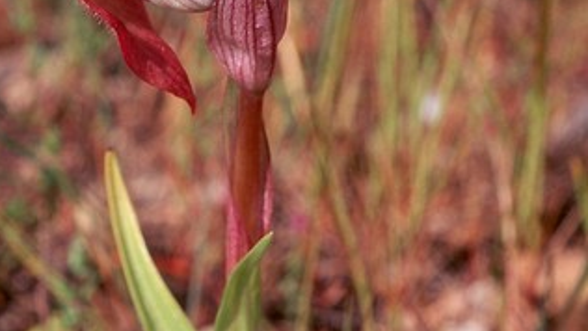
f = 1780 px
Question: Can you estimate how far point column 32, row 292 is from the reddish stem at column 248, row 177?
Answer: 18.1cm.

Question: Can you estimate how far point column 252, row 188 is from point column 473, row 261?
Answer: 18.3cm.

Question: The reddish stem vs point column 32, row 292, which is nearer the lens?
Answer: The reddish stem.

